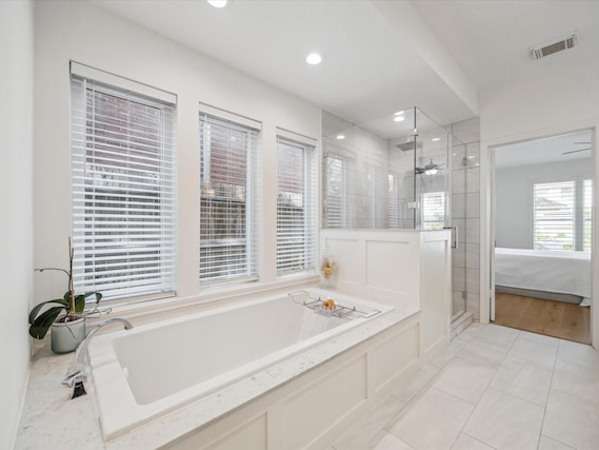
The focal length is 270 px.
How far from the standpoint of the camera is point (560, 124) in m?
2.73

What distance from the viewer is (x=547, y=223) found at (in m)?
5.96

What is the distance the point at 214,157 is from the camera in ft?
7.38

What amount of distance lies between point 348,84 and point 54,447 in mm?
2914

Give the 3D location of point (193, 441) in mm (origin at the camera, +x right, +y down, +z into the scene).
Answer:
(-362, 733, 928)

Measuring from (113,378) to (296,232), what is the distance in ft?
6.45

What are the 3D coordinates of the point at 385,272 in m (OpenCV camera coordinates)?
(0.76, 0.42, 2.43)

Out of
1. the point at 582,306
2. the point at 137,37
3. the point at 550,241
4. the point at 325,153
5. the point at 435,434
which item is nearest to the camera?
the point at 435,434

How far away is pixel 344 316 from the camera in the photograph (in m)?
2.17

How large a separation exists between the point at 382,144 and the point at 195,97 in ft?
5.79

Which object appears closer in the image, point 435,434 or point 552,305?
point 435,434

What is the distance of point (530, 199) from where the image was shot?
620cm

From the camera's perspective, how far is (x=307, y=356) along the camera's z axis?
1411mm

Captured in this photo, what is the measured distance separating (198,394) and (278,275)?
5.44 feet

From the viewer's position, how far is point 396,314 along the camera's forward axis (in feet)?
6.75

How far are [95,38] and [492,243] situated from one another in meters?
4.11

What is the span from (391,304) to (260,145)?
1.80 meters

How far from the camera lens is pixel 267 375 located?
1.23 meters

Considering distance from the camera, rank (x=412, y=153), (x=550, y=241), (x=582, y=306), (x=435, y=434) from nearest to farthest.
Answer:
(x=435, y=434), (x=412, y=153), (x=582, y=306), (x=550, y=241)

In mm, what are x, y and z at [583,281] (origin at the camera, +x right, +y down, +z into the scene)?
(4019, 805, 3949)

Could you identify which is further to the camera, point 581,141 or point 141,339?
point 581,141

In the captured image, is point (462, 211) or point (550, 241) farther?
point (550, 241)

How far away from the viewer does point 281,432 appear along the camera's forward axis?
120cm
